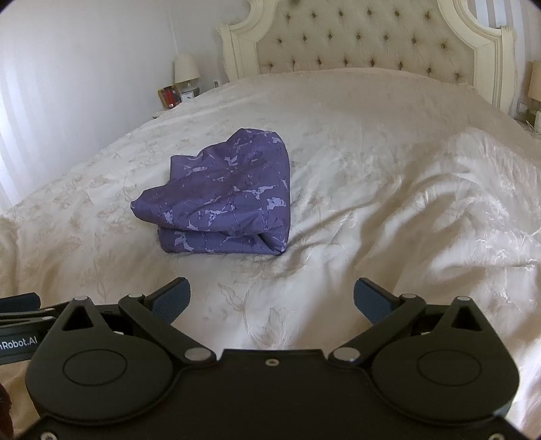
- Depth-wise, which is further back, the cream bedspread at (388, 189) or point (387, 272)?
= cream bedspread at (388, 189)
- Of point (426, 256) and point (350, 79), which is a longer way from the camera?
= point (350, 79)
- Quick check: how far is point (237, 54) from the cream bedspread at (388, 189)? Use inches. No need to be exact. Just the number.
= 57
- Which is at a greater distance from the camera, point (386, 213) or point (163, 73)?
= point (163, 73)
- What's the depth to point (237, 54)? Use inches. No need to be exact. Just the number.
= 53
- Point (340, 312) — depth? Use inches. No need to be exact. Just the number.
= 11
